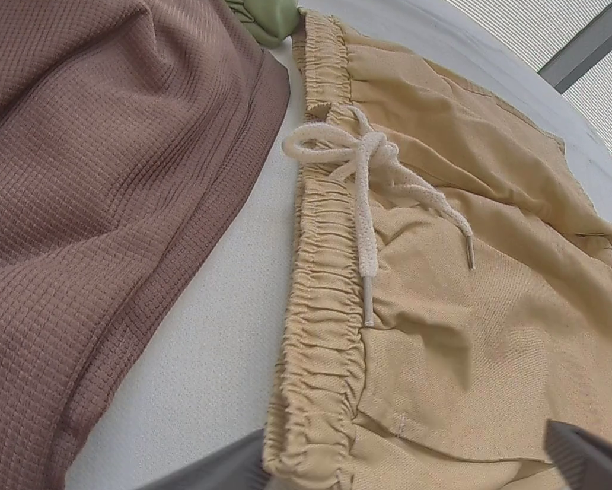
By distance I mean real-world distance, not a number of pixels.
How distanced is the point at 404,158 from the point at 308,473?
0.171 m

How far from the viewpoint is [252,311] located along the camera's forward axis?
0.128m

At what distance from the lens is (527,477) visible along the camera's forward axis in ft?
0.349

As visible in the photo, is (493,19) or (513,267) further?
(493,19)

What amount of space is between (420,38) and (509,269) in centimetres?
37.3

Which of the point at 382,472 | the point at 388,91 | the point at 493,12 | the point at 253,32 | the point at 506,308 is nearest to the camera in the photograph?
the point at 382,472

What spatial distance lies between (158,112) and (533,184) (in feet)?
0.876

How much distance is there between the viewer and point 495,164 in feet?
0.643

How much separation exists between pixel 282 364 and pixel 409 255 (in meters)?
0.081

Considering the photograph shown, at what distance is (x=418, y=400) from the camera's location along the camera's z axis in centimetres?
11.0

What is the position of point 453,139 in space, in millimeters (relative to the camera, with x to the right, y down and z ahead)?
(97, -76, 190)

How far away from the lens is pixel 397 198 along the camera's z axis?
16.4cm

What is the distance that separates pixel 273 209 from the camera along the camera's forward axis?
6.27 inches

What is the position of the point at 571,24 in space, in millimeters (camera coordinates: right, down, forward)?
(1017, -1009, 822)

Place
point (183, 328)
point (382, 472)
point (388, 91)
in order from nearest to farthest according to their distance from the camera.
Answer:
point (382, 472) < point (183, 328) < point (388, 91)

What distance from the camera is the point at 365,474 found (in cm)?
8.5

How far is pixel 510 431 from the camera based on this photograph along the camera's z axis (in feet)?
0.378

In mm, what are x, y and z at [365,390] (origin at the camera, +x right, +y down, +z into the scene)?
(19, 52, 102)

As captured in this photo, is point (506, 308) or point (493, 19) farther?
point (493, 19)

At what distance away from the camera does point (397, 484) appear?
8.5 centimetres

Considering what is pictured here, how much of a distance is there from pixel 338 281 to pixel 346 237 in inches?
0.90

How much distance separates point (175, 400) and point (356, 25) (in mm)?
387

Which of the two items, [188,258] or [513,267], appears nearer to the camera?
[188,258]
